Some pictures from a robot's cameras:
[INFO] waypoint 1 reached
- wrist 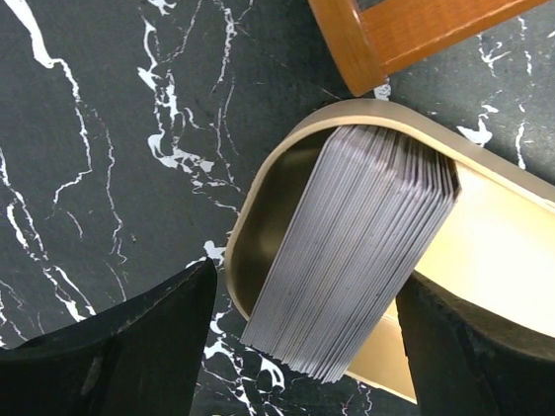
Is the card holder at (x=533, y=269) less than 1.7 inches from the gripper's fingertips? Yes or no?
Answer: No
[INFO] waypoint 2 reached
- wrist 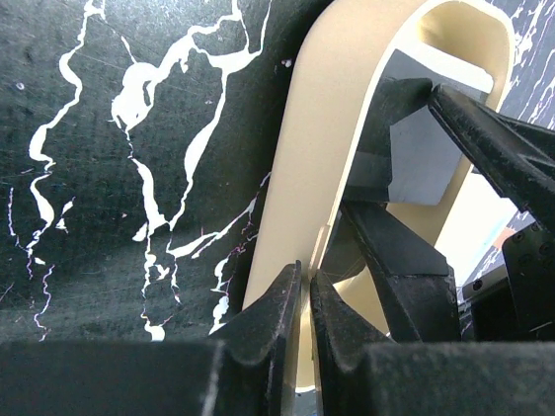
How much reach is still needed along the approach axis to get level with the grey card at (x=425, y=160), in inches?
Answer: 2.1
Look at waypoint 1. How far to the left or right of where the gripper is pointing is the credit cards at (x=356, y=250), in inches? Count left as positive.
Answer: -0.6
